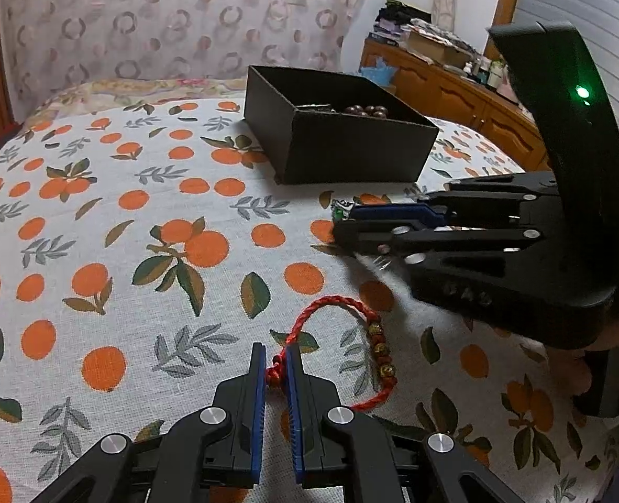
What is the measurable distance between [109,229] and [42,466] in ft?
0.444

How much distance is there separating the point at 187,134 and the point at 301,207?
13.5 centimetres

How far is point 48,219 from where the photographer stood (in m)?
0.157

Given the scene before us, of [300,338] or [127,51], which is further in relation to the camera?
[127,51]

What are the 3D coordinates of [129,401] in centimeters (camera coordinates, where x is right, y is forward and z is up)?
(-7.0, 10.2, -5.9)

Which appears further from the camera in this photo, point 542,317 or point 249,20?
point 249,20

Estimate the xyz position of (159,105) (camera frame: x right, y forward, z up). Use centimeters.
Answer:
(-16.0, 30.3, 16.6)

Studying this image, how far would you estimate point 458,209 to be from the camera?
0.167 m

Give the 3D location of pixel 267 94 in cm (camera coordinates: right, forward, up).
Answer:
(-2.9, 22.5, 12.1)

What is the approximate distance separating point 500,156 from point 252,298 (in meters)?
0.467

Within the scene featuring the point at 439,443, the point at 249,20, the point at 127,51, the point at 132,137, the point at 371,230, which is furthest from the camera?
the point at 249,20

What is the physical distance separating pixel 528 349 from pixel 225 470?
0.196 m

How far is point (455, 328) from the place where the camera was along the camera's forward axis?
0.167 metres

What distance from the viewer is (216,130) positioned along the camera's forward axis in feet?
0.897

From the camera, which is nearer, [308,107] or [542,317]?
[542,317]

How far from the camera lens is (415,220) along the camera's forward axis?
15.8 centimetres

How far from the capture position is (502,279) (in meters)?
0.095

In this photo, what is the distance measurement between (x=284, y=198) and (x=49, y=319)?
0.530 ft

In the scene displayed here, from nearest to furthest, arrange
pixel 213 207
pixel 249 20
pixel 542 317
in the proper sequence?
pixel 542 317 < pixel 213 207 < pixel 249 20

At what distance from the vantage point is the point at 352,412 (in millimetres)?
75

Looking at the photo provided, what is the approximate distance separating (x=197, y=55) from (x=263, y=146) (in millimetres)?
1935

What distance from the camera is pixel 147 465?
54 mm

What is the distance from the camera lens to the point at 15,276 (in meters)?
0.123
